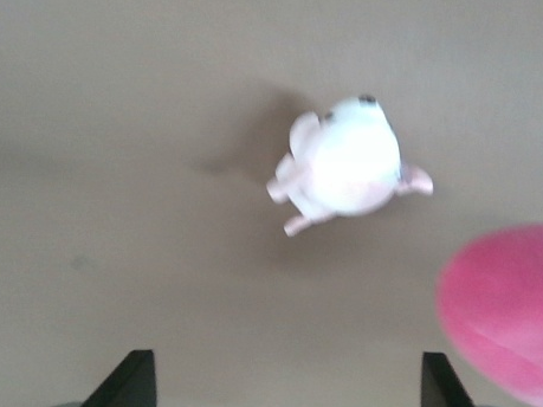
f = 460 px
**Question:** I'd like to know the distance between pixel (387, 15) and pixel (519, 82). Answer in inches.
**Answer:** 8.4 inches

**Question:** Would pixel (361, 15) be more than 30 inches from the camera in this shot?
**Answer:** no

**Question:** Camera-to-pixel (202, 342) range (inches)?
**Answer:** 24.4 inches

